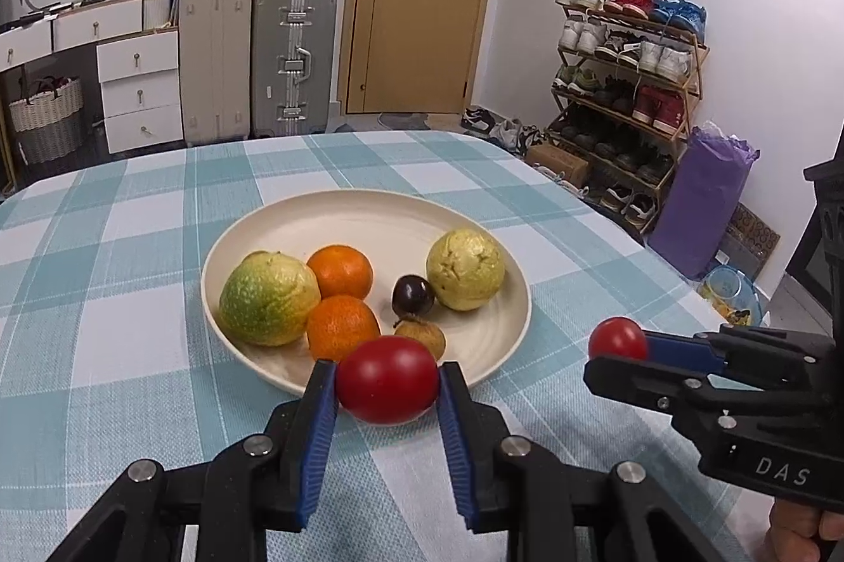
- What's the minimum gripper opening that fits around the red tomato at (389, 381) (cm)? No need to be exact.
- Maybe 3 cm.
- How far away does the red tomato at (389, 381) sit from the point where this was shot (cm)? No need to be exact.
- Roughly 11 cm.
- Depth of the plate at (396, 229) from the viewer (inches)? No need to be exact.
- Close to 12 in.
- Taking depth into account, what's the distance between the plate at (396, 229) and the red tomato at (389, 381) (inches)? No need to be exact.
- That's roughly 8 in.
